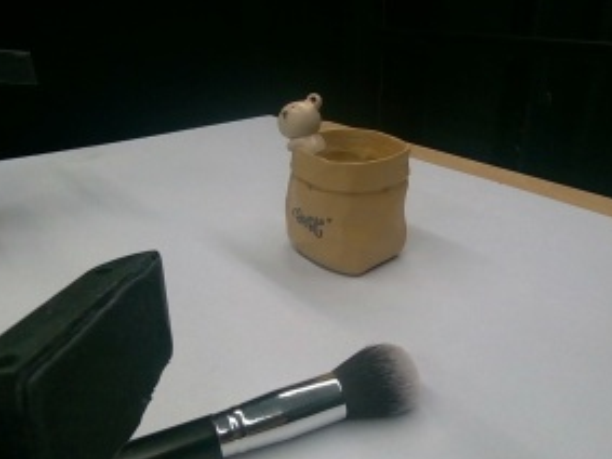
I'm wondering how far the brush near column 273, row 414 is from the spot at pixel column 200, row 252. (Unit: centimeters) Round it. Digits only. Answer: 18
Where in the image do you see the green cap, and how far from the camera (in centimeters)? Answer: Not visible.
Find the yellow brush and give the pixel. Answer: Yellow brush not visible.
